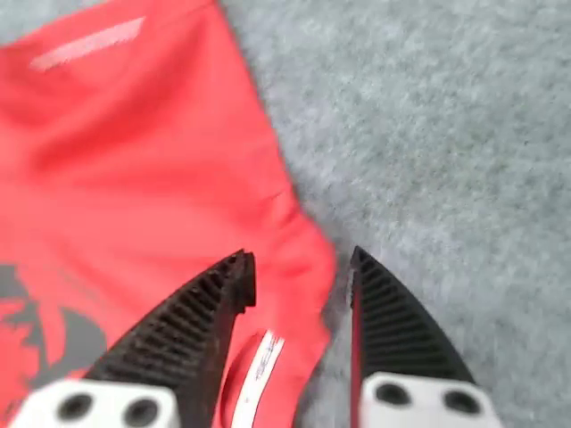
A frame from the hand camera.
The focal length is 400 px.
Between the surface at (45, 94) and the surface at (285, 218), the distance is 125 mm.
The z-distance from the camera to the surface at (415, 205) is 181 mm.
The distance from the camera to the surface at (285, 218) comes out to 187 mm.
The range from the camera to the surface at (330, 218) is 185 mm.
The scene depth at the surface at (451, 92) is 169 mm.
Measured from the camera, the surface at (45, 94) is 188 mm away.
